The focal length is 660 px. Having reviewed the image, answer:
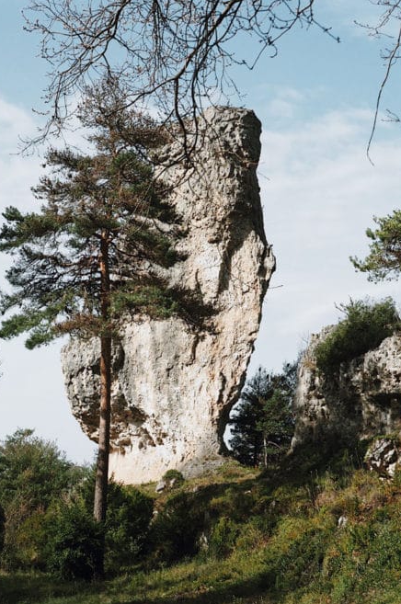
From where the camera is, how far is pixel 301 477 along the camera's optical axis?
1604cm

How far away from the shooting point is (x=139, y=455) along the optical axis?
89.6 ft

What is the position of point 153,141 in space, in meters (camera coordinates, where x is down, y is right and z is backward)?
(-1.48, -0.44, -6.12)

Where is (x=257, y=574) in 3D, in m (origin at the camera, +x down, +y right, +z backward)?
(5.46, 1.13, -13.04)

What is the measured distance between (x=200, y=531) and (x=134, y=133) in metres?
13.6

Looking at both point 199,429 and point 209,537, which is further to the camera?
point 199,429

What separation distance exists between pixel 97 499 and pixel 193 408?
9.25m

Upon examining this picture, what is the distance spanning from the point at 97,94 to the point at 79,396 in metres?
23.2

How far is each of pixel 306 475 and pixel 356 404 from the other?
84.2 inches

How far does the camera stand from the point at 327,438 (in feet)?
55.5

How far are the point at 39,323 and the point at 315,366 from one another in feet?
23.9

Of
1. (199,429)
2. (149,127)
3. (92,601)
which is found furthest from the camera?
(199,429)

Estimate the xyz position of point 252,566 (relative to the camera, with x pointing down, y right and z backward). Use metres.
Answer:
(5.52, 1.08, -13.55)

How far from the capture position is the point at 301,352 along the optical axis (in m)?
18.6

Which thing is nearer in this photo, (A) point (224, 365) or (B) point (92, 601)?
(B) point (92, 601)

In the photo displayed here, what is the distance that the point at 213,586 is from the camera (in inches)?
521

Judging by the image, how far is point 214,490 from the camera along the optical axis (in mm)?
18822

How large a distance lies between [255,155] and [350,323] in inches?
429

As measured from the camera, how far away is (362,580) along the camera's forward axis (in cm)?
1036

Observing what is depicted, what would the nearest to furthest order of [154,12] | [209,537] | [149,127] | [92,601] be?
1. [154,12]
2. [149,127]
3. [92,601]
4. [209,537]

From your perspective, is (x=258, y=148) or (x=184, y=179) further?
(x=258, y=148)

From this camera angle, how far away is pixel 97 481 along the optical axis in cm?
1654

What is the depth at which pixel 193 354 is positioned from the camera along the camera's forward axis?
25.9m
